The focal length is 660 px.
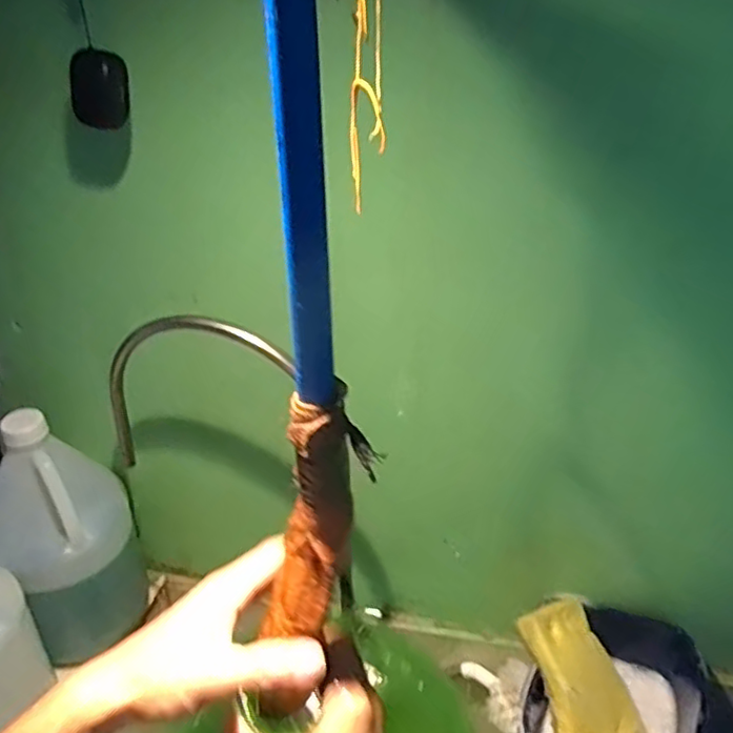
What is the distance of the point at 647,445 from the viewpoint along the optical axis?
0.635 metres

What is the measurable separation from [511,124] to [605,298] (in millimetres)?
173

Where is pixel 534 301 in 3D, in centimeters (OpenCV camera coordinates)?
(15.1, -5.9, 59.1)

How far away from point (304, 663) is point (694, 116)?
0.469 meters

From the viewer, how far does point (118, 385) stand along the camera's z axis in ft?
2.096

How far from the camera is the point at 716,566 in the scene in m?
0.696

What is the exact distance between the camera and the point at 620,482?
26.12 inches

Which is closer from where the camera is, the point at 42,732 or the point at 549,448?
the point at 42,732

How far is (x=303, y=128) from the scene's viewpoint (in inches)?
10.92

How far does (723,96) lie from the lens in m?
0.487

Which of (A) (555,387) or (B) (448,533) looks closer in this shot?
(A) (555,387)

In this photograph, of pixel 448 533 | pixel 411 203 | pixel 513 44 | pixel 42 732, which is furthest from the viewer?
pixel 448 533

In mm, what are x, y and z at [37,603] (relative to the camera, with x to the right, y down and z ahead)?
(-331, 238, 668)

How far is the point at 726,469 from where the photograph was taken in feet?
2.071

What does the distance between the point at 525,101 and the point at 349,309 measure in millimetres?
226

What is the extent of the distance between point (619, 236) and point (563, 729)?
465mm

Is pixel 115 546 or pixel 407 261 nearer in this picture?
pixel 407 261

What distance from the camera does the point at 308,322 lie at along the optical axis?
1.053 ft

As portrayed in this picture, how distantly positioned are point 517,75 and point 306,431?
0.321m

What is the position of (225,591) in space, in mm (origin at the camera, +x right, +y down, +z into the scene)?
(-85, 135, 401)

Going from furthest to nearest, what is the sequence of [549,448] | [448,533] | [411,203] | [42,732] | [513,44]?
[448,533] > [549,448] > [411,203] > [513,44] > [42,732]

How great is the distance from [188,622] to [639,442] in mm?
447

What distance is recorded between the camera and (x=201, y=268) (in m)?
0.828
